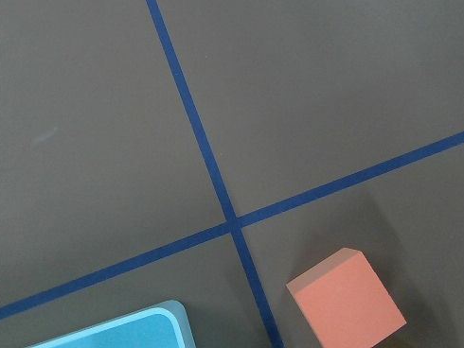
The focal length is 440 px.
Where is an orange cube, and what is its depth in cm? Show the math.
Location: (349, 310)
Edge pixels: (310, 327), (381, 282)
Size in pixels = √((381 − 310)² + (327 − 282)²) = 84 px
Actual size ≈ 6.5 cm
Depth = focal length × actual size ÷ size in pixels = 440 × 6.5 ÷ 84 = 34.0 cm
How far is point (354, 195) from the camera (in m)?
0.416
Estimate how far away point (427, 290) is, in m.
0.395
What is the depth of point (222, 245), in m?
0.410
